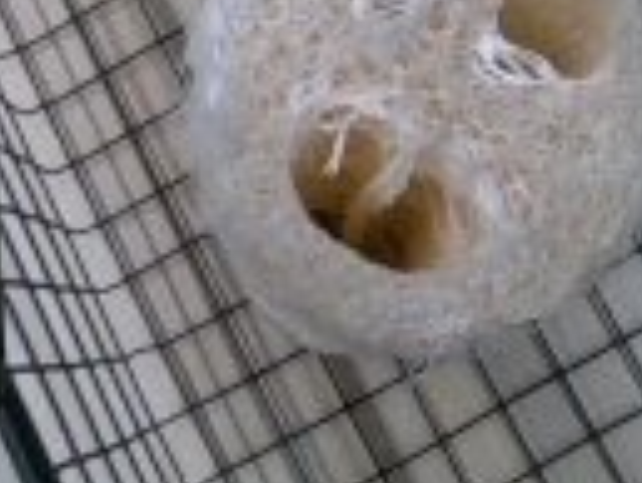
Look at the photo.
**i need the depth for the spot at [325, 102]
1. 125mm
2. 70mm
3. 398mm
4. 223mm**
1.

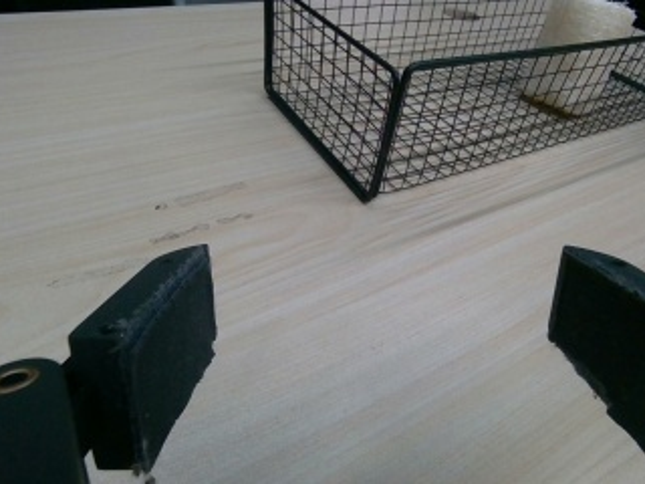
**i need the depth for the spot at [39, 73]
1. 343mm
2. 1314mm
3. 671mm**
1.

